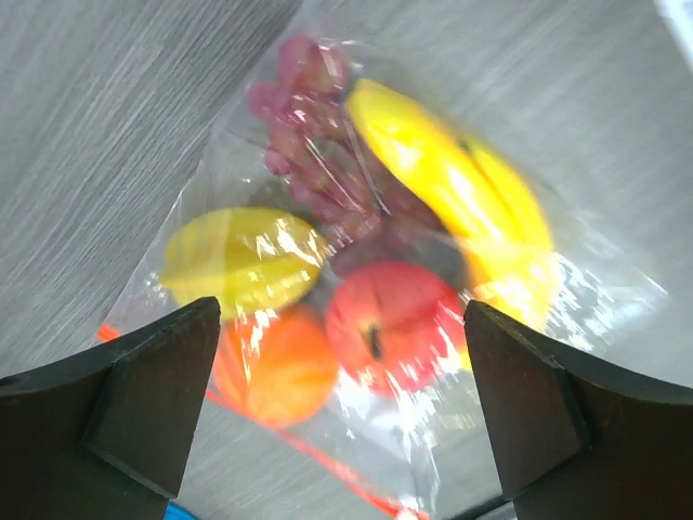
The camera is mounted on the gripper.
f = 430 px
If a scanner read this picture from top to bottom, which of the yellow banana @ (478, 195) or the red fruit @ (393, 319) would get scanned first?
the yellow banana
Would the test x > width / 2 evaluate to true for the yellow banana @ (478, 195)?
yes
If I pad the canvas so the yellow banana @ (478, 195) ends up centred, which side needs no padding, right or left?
left
